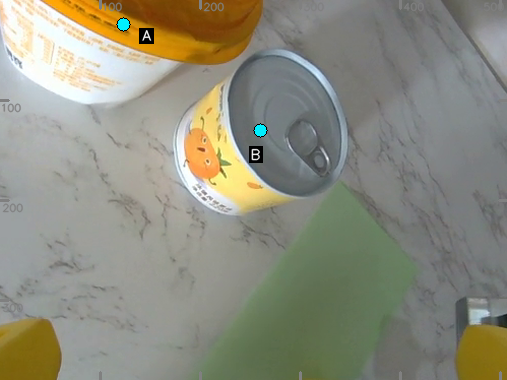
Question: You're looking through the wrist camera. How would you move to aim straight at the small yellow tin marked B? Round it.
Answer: Right: 0 centimetres; up: 2 centimetres.

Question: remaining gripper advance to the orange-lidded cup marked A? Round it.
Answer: 6 centimetres.

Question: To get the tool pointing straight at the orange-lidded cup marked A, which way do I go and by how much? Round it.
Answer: Left: 4 centimetres; up: 7 centimetres.

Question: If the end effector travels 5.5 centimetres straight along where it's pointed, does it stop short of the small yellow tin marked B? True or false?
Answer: True.

